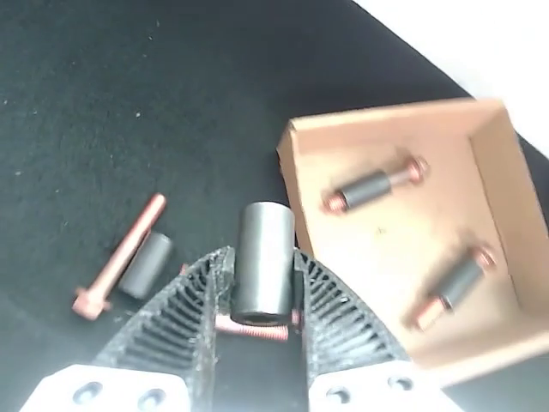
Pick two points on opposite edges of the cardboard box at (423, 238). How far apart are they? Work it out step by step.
Actual span ≈ 16.6 cm
Endpoints: (392, 106), (457, 381)
Span in the image = √((457 - 392)² + (381 - 106)²) = 283 px
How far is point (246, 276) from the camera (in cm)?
11.7
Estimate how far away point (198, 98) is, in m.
0.27
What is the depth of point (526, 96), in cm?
31.0
